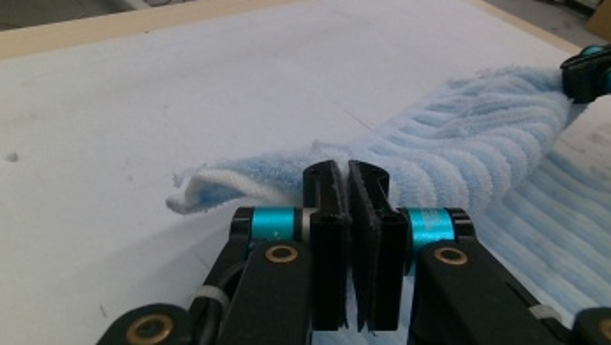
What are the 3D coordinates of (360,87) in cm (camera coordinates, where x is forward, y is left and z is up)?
(30.3, -4.3, 6.7)

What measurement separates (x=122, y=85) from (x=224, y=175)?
0.521ft

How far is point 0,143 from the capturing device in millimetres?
197

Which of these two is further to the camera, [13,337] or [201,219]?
[201,219]

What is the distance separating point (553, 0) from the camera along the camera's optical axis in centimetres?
290.5

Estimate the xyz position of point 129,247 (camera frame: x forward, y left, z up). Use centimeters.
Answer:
(17.0, 7.9, -3.4)

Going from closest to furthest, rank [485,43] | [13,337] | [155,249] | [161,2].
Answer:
1. [13,337]
2. [155,249]
3. [485,43]
4. [161,2]

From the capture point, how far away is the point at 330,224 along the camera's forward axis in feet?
0.262

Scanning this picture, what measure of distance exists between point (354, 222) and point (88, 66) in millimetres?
245

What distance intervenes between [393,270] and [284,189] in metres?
0.056

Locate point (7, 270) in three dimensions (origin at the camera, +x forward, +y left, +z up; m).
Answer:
(0.153, 0.121, -0.040)

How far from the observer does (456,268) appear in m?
0.067

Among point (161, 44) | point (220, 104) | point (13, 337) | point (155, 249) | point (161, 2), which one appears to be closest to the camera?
point (13, 337)

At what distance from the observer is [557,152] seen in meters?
0.290

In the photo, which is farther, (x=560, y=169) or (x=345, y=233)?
(x=560, y=169)

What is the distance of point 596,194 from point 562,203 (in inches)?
1.46

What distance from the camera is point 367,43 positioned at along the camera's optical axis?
1.181 ft

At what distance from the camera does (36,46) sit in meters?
0.262

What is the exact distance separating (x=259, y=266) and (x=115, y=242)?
0.428ft

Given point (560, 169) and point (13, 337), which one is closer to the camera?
point (13, 337)

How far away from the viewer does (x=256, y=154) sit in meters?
0.228

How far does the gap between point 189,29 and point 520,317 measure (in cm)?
32.3

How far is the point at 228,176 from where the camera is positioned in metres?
0.133
